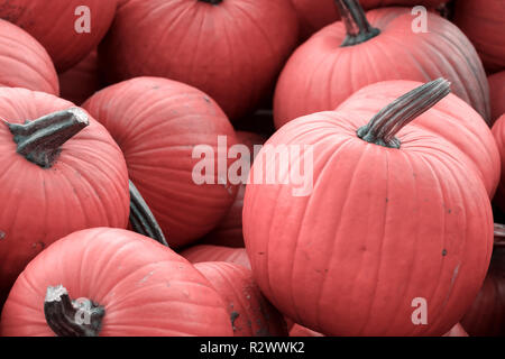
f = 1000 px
Does the pumpkin stem at (403, 113) appear closer to the camera than the surface at (209, 165) in this picture?
Answer:
yes
Is distance camera to the large pink pumpkin at (370, 224) smaller than 16 inches?
Answer:
no
What distance is the surface at (63, 198) from the camera at in inches? Write numbers in words.
Answer:
forty-two inches
In this picture, how far from the camera is the surface at (402, 112) in inches? Write numbers in words.
Answer:
forty-three inches
How far is the surface at (46, 205) from where the picture was taken in inches? Write numbers in words.
Answer:
forty-two inches
Measure the straight-line distance from the large pink pumpkin at (370, 224) to the pumpkin stem at (403, 113). (Unit: inches) Write numbers in words.
Answer:
five inches
